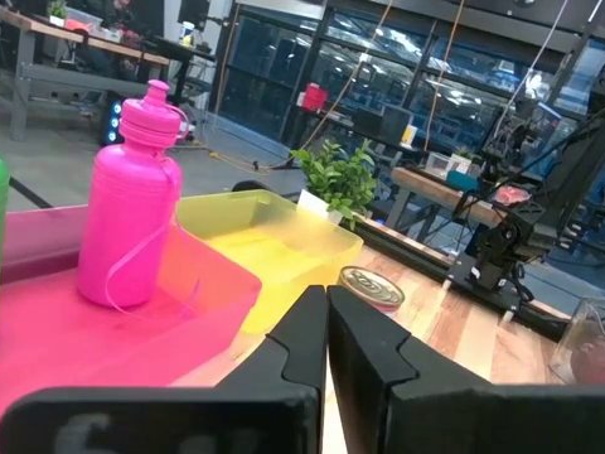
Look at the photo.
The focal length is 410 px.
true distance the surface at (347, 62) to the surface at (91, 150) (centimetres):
284
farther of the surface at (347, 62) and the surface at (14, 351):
surface at (347, 62)
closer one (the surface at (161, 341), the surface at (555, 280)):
surface at (161, 341)
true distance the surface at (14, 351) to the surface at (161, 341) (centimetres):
12
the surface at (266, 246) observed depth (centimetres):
62
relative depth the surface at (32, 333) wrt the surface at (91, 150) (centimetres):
-293
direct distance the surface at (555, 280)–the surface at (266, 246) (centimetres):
375
